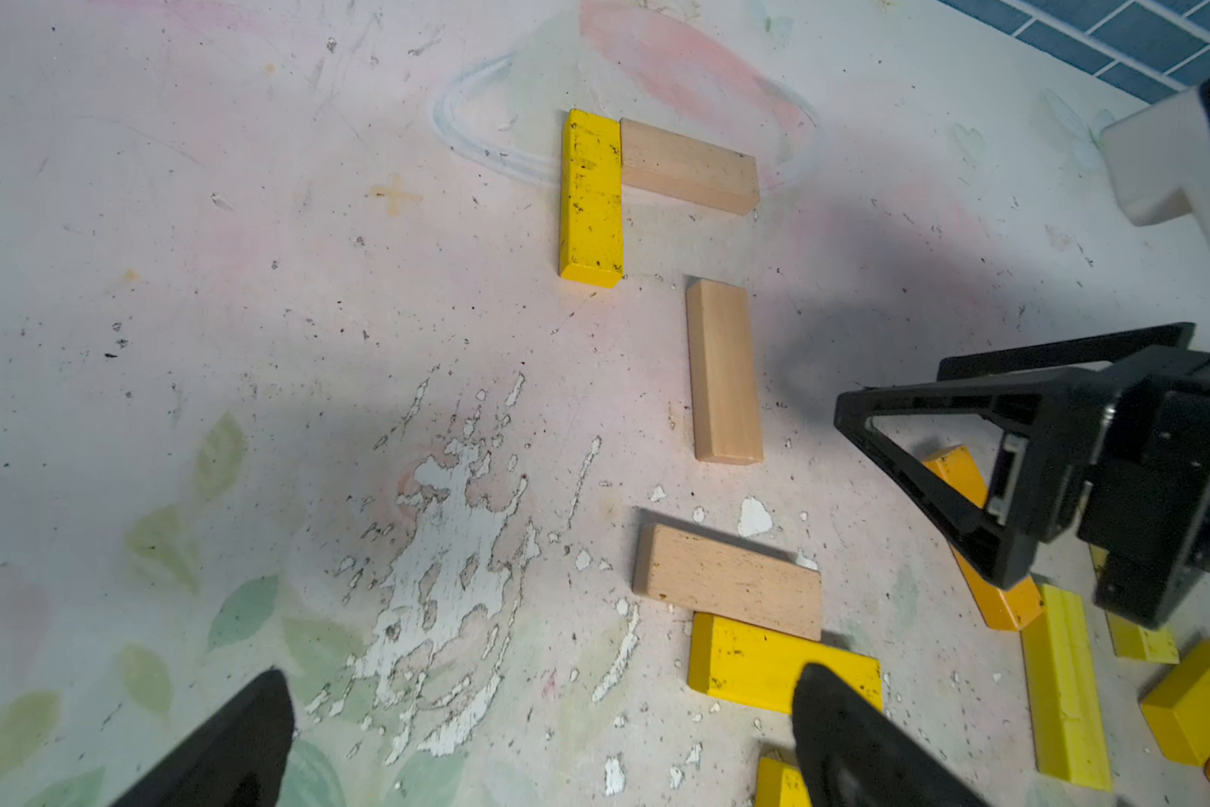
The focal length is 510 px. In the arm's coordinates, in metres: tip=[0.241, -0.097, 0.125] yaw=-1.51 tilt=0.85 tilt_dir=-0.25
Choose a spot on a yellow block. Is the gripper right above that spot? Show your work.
Yellow block: at (591, 220)
Going straight down, the gripper lands at: (446, 620)
Error right in the image ≈ 0.061 m
Error up in the image ≈ 0.172 m
Image right, in the arm's axes = (cos(yaw), sin(yaw)) = (cos(-1.51), sin(-1.51)) = (0.061, -0.998)
Image up, in the arm's axes = (-sin(yaw), cos(yaw)) = (0.998, 0.061)
Move = error right × image right + error up × image up = 0.061 × (0.061, -0.998) + 0.172 × (0.998, 0.061) = (0.175, -0.050) m
Target = tip + move = (0.241, -0.097) + (0.175, -0.050) = (0.416, -0.147) m
Length of the move = √(0.175² + (-0.050)²) = 0.182 m
Lined up (within 0.02 m)? 0.182 ≥ 0.02, so no
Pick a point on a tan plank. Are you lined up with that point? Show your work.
Tan plank: at (677, 166)
Going straight down, the gripper lands at: (446, 620)
Error right in the image ≈ 0.113 m
Error up in the image ≈ 0.216 m
Image right, in the arm's axes = (cos(yaw), sin(yaw)) = (cos(-1.51), sin(-1.51)) = (0.061, -0.998)
Image up, in the arm's axes = (-sin(yaw), cos(yaw)) = (0.998, 0.061)
Move = error right × image right + error up × image up = 0.113 × (0.061, -0.998) + 0.216 × (0.998, 0.061) = (0.222, -0.100) m
Target = tip + move = (0.241, -0.097) + (0.222, -0.100) = (0.463, -0.197) m
Length of the move = √(0.222² + (-0.100)²) = 0.243 m
Lined up (within 0.02 m)? 0.243 ≥ 0.02, so no
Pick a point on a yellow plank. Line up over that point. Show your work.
Yellow plank: at (1071, 754)
Going straight down, the gripper lands at: (446, 620)
Error right in the image ≈ 0.313 m
Error up in the image ≈ -0.067 m
Image right, in the arm's axes = (cos(yaw), sin(yaw)) = (cos(-1.51), sin(-1.51)) = (0.061, -0.998)
Image up, in the arm's axes = (-sin(yaw), cos(yaw)) = (0.998, 0.061)
Move = error right × image right + error up × image up = 0.313 × (0.061, -0.998) + (-0.067) × (0.998, 0.061) = (-0.048, -0.316) m
Target = tip + move = (0.241, -0.097) + (-0.048, -0.316) = (0.193, -0.413) m
Length of the move = √((-0.048)² + (-0.316)²) = 0.320 m
Lined up already (within 0.02 m)? 0.320 ≥ 0.02, so no
